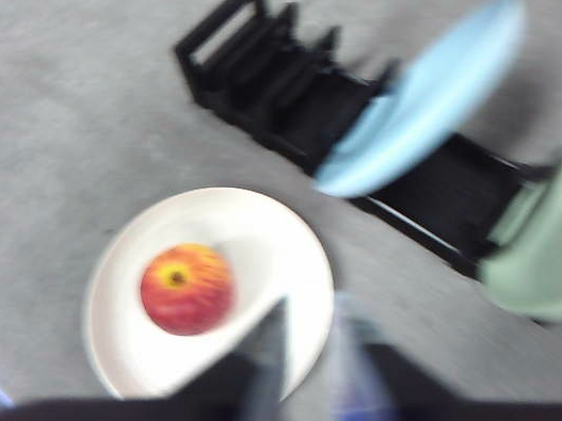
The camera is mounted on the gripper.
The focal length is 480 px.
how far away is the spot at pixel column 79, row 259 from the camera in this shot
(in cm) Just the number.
44.9
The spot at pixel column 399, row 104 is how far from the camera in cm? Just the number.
33.7
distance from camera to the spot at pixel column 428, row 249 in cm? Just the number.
42.3
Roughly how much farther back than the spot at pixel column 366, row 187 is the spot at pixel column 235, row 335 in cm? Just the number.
8.5
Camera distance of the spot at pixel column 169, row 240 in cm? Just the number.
44.9
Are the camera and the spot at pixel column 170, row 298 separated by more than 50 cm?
No
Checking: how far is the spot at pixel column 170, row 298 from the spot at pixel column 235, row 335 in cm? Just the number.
7.7
